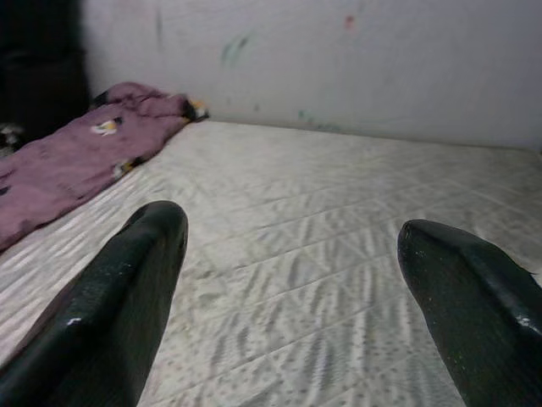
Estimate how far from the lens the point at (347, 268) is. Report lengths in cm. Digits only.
67.0
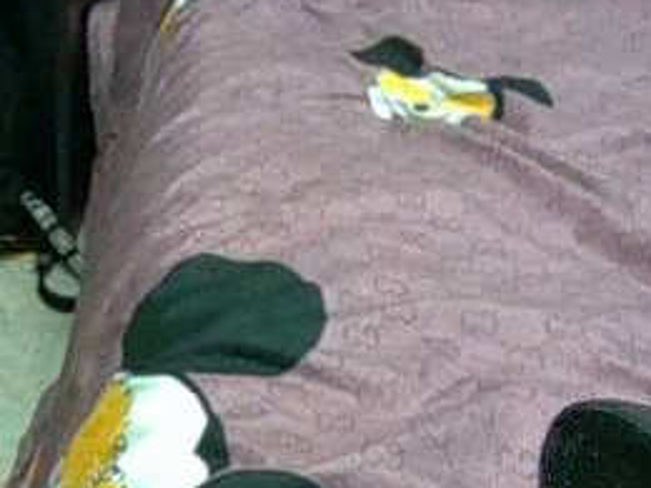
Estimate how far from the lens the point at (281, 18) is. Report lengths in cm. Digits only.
77.0
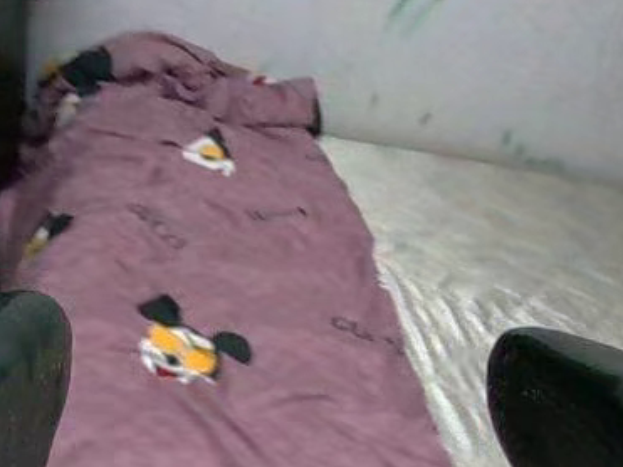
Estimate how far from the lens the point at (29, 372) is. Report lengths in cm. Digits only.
7.7
